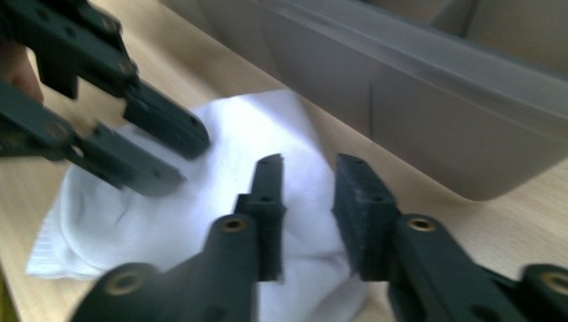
- range the point at <528, 203> to the bin wall located at <430, 113>: 6.8 cm.
- depth to the bin wall located at <430, 113>: 8.9 cm.
- depth reading for the point at <264, 58>: 15.6 cm.
- distance camera to the point at <310, 61>: 12.0 cm.
- depth separation the point at <537, 252> to the point at <93, 121>: 9.2 cm.
